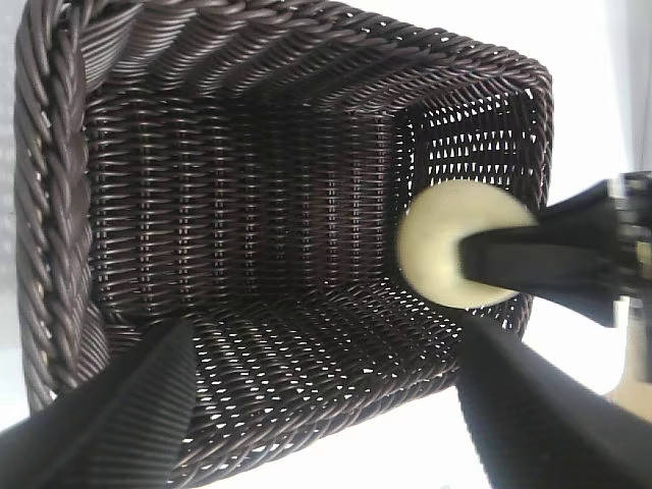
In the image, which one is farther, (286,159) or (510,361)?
(286,159)

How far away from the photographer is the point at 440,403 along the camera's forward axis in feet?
1.600

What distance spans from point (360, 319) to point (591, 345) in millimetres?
464

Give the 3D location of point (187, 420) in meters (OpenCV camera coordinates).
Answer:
(-0.031, 0.041, 0.115)

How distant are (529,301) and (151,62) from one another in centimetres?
25.1

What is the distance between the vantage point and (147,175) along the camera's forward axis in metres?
0.262

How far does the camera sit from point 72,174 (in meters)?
0.169

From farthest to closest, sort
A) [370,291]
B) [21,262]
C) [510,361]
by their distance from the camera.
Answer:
[370,291], [21,262], [510,361]

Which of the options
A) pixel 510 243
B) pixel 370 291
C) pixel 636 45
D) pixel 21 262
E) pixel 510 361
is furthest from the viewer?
pixel 636 45

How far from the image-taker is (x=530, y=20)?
493 millimetres

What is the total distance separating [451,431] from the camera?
50.2 cm

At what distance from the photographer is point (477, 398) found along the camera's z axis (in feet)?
0.372

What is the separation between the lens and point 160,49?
20.8 centimetres

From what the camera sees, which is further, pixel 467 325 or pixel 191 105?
pixel 191 105

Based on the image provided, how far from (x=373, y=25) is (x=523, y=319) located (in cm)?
20.2

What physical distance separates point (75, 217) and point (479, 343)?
146 millimetres

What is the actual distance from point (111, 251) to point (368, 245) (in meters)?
0.166

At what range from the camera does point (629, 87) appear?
61.1 centimetres

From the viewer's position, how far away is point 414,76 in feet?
0.889

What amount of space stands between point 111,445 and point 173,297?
0.211 m

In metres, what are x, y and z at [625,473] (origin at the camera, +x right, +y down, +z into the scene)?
(0.036, 0.030, 0.065)

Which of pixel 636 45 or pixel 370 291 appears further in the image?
pixel 636 45

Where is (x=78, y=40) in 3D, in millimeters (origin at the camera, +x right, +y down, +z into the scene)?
(-76, -58, 160)
